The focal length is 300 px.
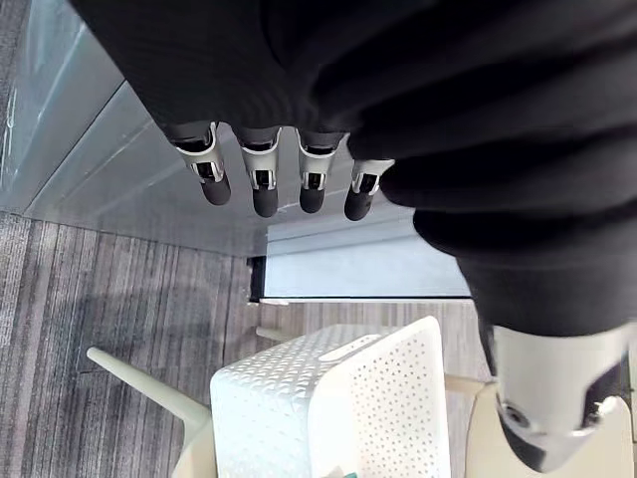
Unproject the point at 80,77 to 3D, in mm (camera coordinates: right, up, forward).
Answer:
(-175, 121, 212)

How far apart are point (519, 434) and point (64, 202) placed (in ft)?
1.978

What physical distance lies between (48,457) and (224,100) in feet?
2.505

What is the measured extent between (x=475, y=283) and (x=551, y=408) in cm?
5.7

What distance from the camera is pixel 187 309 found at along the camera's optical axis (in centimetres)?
72.4

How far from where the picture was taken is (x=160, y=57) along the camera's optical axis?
0.063 meters

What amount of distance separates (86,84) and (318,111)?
0.243 metres

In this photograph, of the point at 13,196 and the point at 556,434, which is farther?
the point at 13,196

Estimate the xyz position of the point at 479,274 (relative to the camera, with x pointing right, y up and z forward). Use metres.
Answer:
(0.040, -0.007, 0.079)

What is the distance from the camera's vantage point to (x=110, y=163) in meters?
0.337

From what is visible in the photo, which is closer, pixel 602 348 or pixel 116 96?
pixel 602 348

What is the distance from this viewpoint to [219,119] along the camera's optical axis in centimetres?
8.5

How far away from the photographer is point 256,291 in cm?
85.1

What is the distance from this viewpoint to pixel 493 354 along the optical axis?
0.103 meters

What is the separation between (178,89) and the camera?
7.2 cm

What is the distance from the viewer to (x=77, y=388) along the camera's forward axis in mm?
559

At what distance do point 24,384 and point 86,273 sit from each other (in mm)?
205

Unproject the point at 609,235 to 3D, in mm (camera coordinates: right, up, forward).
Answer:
(52, 2, 55)

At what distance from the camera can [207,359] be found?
2.479 ft

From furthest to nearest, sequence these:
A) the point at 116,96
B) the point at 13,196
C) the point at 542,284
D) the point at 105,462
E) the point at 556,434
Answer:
the point at 105,462, the point at 13,196, the point at 116,96, the point at 556,434, the point at 542,284

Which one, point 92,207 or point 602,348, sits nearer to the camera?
point 602,348

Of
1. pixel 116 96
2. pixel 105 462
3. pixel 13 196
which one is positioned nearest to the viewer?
pixel 116 96

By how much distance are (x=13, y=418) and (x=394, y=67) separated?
76.1 centimetres
